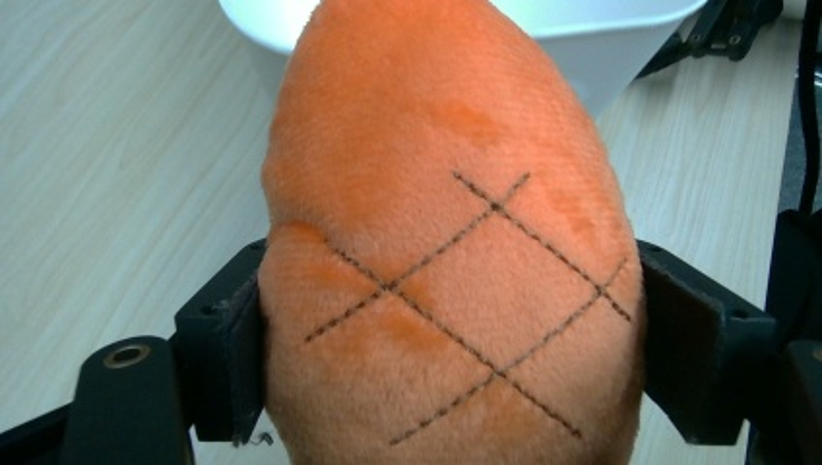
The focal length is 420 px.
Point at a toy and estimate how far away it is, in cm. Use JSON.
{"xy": [446, 262], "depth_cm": 6.1}
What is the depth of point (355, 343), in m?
0.062
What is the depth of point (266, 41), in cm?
12.8
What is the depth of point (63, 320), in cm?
24.3
